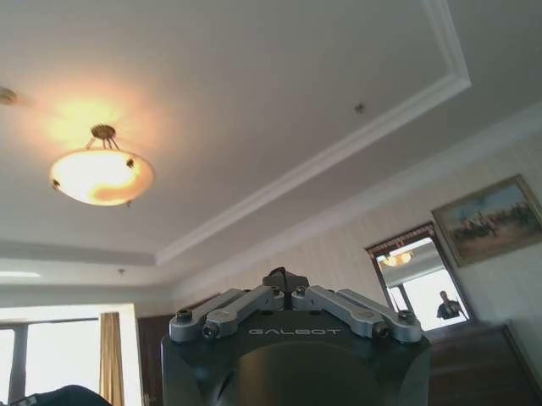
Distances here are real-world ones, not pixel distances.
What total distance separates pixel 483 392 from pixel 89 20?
3.389m

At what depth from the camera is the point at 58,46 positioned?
1.582 m

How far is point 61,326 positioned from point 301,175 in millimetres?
3687

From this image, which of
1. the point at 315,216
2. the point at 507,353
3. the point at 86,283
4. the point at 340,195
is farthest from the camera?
the point at 86,283

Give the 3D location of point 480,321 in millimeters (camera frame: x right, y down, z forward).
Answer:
(1856, 1017, 2866)

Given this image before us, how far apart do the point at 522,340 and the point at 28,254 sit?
15.217 feet

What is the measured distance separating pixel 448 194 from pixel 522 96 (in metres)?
1.007

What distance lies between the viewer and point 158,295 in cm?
528.5

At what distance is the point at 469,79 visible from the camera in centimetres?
236.9

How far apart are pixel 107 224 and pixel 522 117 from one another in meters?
4.021

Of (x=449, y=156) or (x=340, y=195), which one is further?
(x=340, y=195)

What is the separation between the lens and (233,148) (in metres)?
2.645

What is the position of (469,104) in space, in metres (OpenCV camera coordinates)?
(1.623, -0.814, 2.643)

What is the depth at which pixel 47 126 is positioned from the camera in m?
2.019

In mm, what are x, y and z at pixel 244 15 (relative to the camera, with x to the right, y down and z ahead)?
(-117, -957, 1657)

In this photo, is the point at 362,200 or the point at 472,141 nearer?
the point at 472,141

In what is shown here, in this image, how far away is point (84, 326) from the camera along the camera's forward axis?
175.89 inches

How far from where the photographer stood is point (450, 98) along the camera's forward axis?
2.516 m

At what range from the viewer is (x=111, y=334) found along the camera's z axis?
4.541m

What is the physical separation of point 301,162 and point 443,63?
134.0 centimetres

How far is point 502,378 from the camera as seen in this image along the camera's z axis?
2360mm

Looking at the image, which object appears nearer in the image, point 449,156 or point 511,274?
point 511,274

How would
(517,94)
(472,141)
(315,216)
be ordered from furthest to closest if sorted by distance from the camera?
(315,216) → (472,141) → (517,94)
